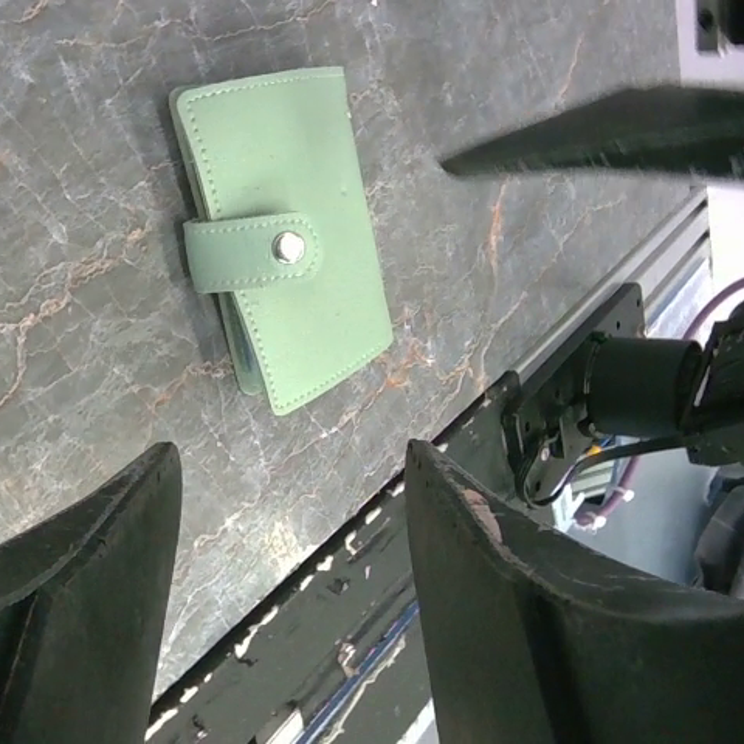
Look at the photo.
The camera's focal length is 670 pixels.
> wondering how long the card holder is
10.5 cm
